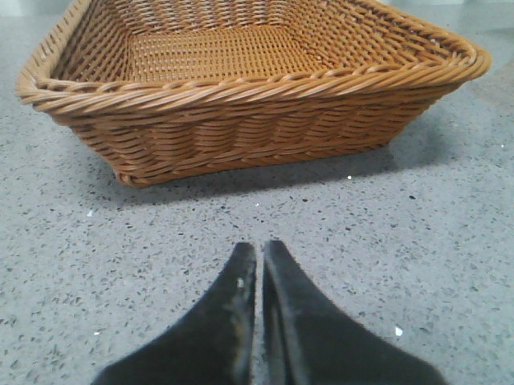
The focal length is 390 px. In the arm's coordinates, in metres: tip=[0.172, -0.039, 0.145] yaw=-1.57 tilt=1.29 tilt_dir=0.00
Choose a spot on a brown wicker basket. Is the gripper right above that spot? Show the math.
Brown wicker basket: at (242, 88)
Going straight down, the gripper lands at: (251, 360)
Gap right in the picture: about -0.008 m
Gap up in the picture: about 0.089 m
Picture right, in the arm's axes = (cos(yaw), sin(yaw)) = (cos(-1.57), sin(-1.57)) = (0.001, -1.000)
Picture up, in the arm's axes = (-sin(yaw), cos(yaw)) = (1.000, 0.001)
Move = gap right * picture right + gap up * picture up = -0.008 * (0.001, -1.000) + 0.089 * (1.000, 0.001) = (0.089, 0.008) m
New position = tip + move = (0.172, -0.039) + (0.089, 0.008) = (0.261, -0.031) m
Distance to move = sqrt(0.089^2 + 0.008^2) = 0.089 m
Lined up (within 0.02 m)? 0.089 >= 0.02, so no
